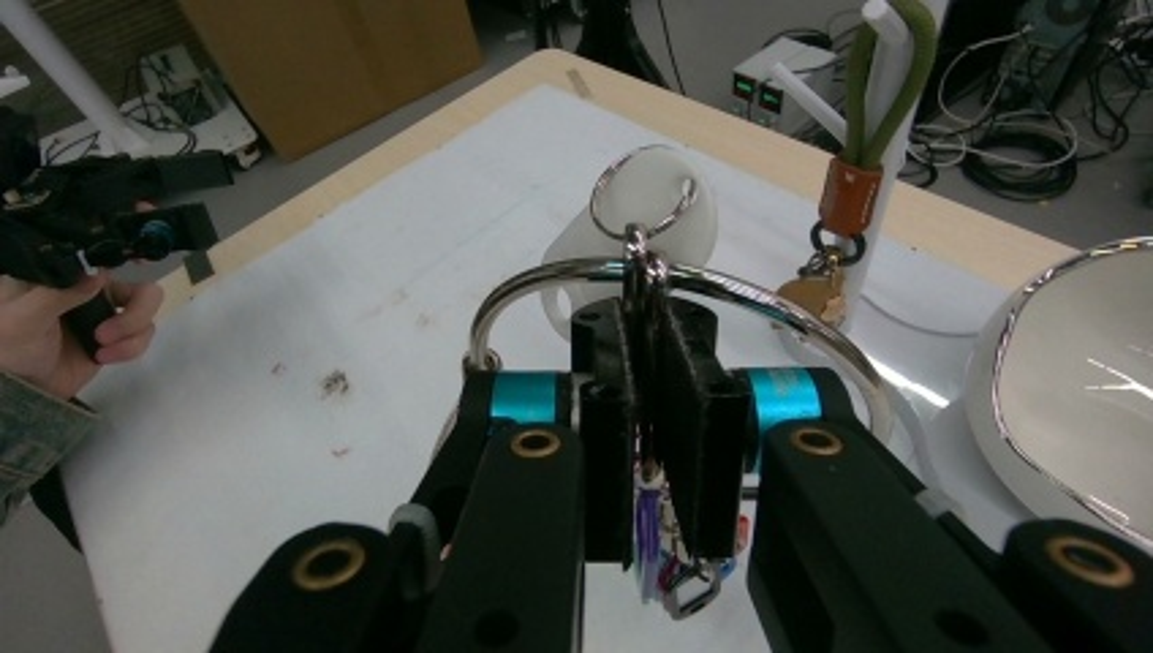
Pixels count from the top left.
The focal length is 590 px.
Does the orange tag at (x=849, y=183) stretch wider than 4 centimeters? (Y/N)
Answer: N
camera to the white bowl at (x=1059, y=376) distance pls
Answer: Approx. 28.4 centimeters
